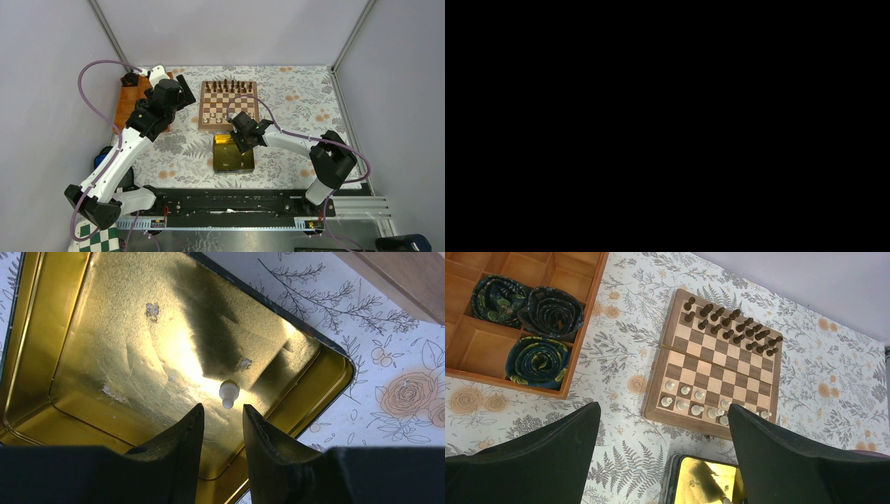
the orange compartment tray seen at (479, 352) distance from viewpoint: 14.7 in
the orange compartment tray seen at (479, 352) horizontal side vs hand: Left
